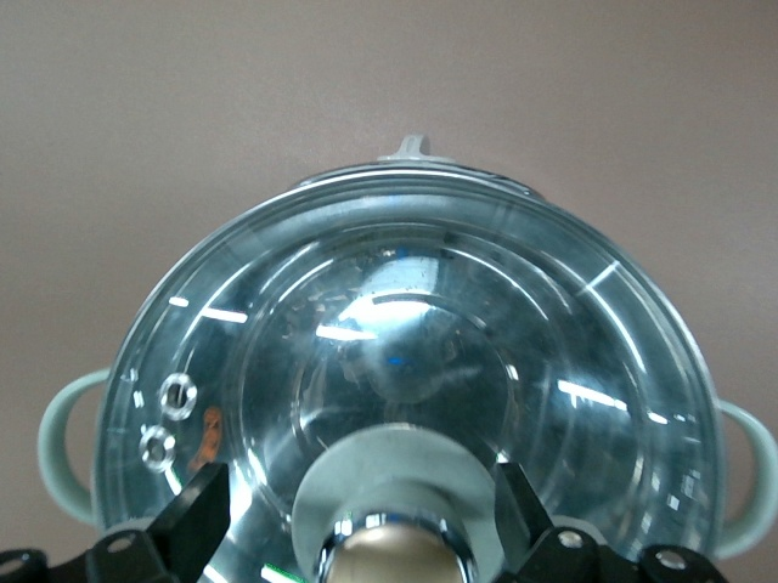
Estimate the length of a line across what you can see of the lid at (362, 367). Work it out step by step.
Actual size ~ 22.3 cm
Opposite edges: (109, 383), (695, 348)
Apparent size = sqrt((695 - 109)**2 + (383 - 348)**2) = 587 px
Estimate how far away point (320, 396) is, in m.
0.21
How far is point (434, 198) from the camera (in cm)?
17.0
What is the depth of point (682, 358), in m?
0.17
